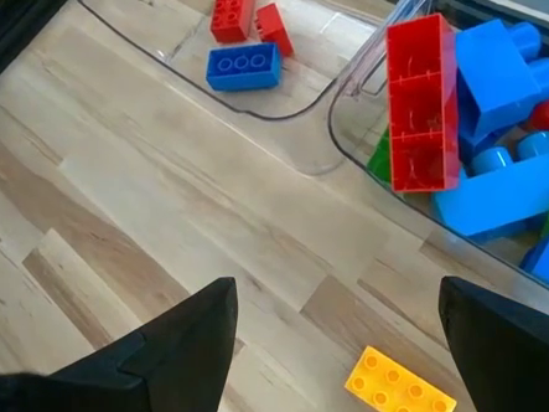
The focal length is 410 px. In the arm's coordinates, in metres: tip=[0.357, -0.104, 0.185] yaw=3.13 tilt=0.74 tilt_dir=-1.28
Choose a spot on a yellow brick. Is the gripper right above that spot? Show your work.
Yellow brick: pixel (409, 401)
Going straight down, the gripper lands at: (393, 339)
Offset right in the picture ≈ 0.008 m
Offset up in the picture ≈ -0.039 m
Picture right, in the arm's axes = (cos(yaw), sin(yaw)) = (cos(3.13), sin(3.13)) = (-1.000, 0.012)
Picture up, in the arm's axes = (-sin(yaw), cos(yaw)) = (-0.012, -1.000)
Move = offset right × picture right + offset up × picture up = 0.008 × (-1.000, 0.012) + (-0.039) × (-0.012, -1.000) = (-0.008, 0.039) m
New position = tip + move = (0.357, -0.104) + (-0.008, 0.039) = (0.349, -0.065) m
Length of the move = √((-0.008)² + 0.039²) = 0.040 m
Lined up (within 0.02 m)? 0.040 ≥ 0.02, so no
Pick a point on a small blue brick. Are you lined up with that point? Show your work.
Small blue brick: pixel (243, 67)
Going straight down, the gripper lands at: (393, 339)
Offset right in the picture ≈ -0.112 m
Offset up in the picture ≈ 0.232 m
Picture right, in the arm's axes = (cos(yaw), sin(yaw)) = (cos(3.13), sin(3.13)) = (-1.000, 0.012)
Picture up, in the arm's axes = (-sin(yaw), cos(yaw)) = (-0.012, -1.000)
Move = offset right × picture right + offset up × picture up = -0.112 × (-1.000, 0.012) + 0.232 × (-0.012, -1.000) = (0.109, -0.233) m
New position = tip + move = (0.357, -0.104) + (0.109, -0.233) = (0.466, -0.337) m
Length of the move = √(0.109² + (-0.233)²) = 0.257 m
Lined up (within 0.02 m)? 0.257 ≥ 0.02, so no
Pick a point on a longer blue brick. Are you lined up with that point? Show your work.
Longer blue brick: pixel (508, 194)
Going straight down, the gripper lands at: (393, 339)
Offset right in the picture ≈ 0.082 m
Offset up in the picture ≈ 0.087 m
Picture right, in the arm's axes = (cos(yaw), sin(yaw)) = (cos(3.13), sin(3.13)) = (-1.000, 0.012)
Picture up, in the arm's axes = (-sin(yaw), cos(yaw)) = (-0.012, -1.000)
Move = offset right × picture right + offset up × picture up = 0.082 × (-1.000, 0.012) + 0.087 × (-0.012, -1.000) = (-0.083, -0.086) m
New position = tip + move = (0.357, -0.104) + (-0.083, -0.086) = (0.274, -0.190) m
Length of the move = √((-0.083)² + (-0.086)²) = 0.120 m
Lined up (within 0.02 m)? 0.120 ≥ 0.02, so no
